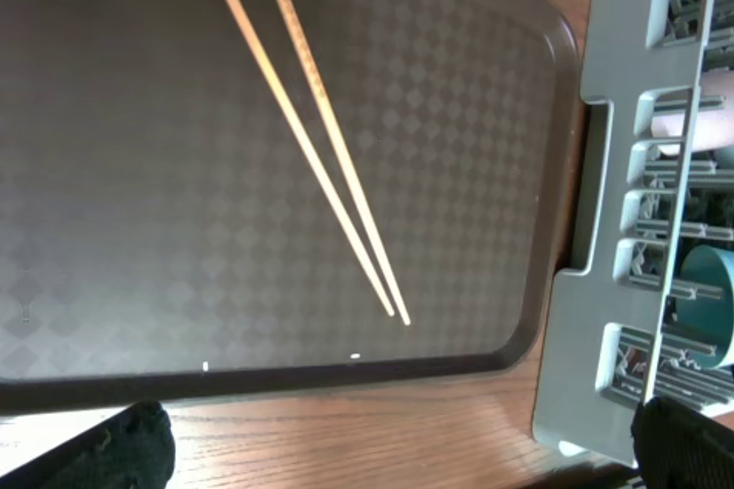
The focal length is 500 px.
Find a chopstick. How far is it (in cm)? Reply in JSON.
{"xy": [305, 48], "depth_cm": 30.2}
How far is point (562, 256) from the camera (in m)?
0.448
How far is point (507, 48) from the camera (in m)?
0.388
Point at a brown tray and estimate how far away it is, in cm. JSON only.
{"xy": [126, 251], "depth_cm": 26.5}
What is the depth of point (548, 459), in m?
0.486
